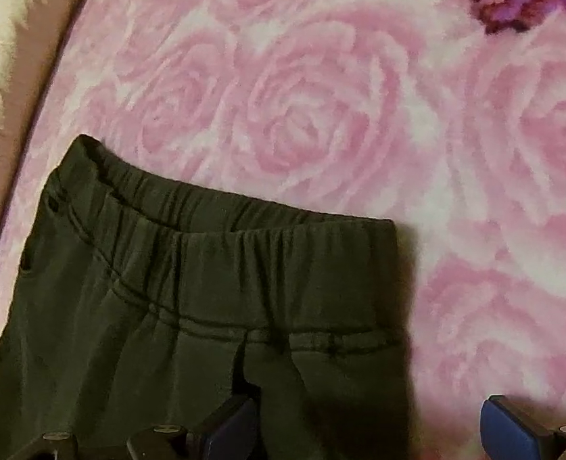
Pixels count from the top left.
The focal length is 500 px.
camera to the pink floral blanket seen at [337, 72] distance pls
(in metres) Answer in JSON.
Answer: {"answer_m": 0.234}
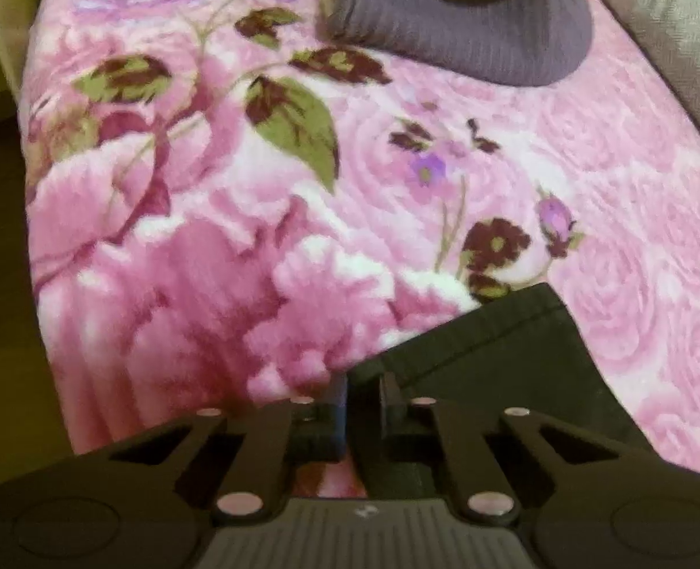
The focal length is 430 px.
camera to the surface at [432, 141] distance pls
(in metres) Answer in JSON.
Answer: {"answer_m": 0.237}
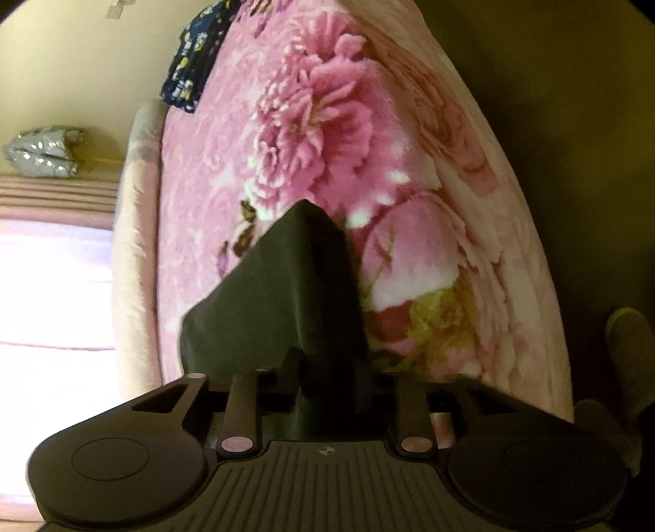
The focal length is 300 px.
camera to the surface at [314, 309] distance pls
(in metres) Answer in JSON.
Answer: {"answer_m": 0.130}
